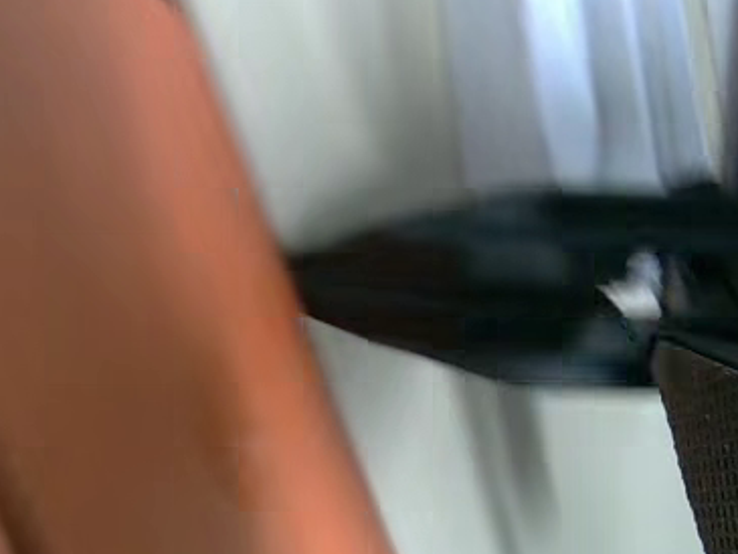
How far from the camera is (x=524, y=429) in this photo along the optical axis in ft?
0.646

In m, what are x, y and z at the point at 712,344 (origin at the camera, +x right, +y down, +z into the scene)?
(0.039, 0.008, 0.095)

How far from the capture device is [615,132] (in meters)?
0.245

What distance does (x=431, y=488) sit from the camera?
16.7 centimetres

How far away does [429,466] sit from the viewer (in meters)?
0.167

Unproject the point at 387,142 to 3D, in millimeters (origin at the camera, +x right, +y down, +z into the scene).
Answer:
(4, -29, 172)

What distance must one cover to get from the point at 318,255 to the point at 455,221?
23 mm

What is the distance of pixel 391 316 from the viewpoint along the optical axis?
12.9cm

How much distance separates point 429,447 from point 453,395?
1.5 cm

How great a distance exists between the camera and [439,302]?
0.127 metres

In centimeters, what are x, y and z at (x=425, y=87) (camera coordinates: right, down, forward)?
(1.3, -4.3, 18.5)

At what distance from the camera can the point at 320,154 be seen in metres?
0.153

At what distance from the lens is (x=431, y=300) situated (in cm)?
12.7

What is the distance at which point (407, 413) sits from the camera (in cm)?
16.3
